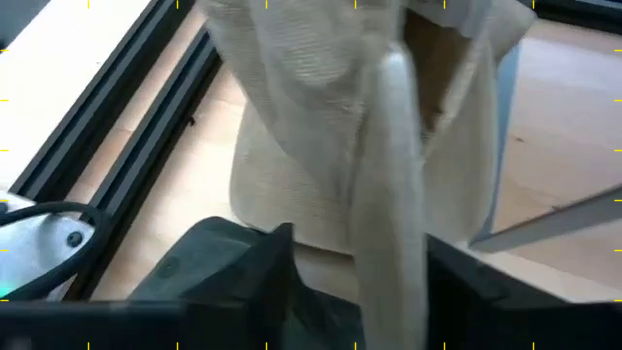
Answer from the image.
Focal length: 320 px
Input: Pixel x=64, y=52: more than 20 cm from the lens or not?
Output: Yes.
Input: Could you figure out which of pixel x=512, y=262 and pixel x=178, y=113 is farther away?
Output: pixel x=178, y=113
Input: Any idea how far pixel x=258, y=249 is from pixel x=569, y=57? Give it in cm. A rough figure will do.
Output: 30
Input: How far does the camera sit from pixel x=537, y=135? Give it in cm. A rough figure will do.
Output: 23
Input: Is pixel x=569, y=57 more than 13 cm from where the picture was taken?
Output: Yes.
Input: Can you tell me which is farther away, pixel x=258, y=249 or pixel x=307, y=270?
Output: pixel x=307, y=270
